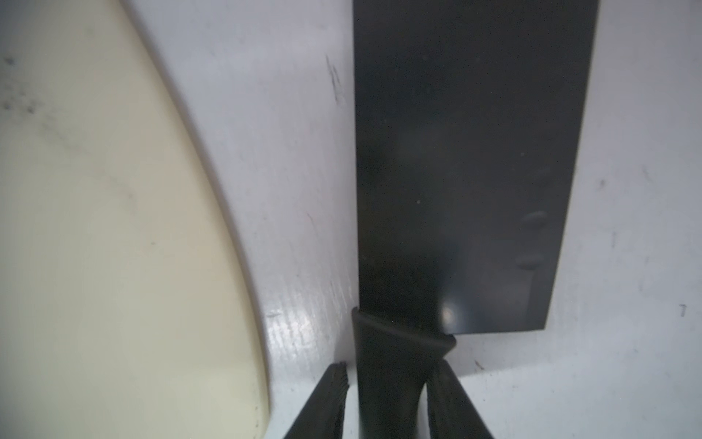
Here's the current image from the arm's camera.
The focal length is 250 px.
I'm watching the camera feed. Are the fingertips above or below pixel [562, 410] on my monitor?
Above
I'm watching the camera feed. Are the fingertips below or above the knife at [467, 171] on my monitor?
Below
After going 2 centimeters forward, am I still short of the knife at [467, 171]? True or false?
False
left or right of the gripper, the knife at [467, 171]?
Right
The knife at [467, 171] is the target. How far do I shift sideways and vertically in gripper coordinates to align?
Right by 2.8 centimeters, then up by 6.8 centimeters
